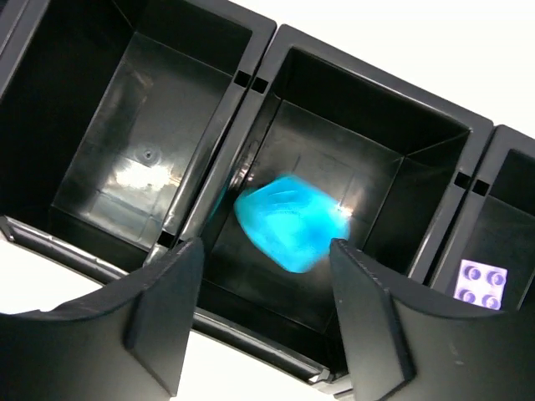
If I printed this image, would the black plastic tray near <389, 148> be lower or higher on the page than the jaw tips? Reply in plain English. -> The black plastic tray near <389, 148> is higher in the image.
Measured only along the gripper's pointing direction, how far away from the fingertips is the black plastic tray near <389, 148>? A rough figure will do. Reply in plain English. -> Along the gripper's pointing direction, the black plastic tray near <389, 148> lies ahead of the fingertips by 10 centimetres.
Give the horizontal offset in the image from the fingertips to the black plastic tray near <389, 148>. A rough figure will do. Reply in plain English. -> Taken left-right from the claw, the black plastic tray near <389, 148> is located 9 centimetres to the right.
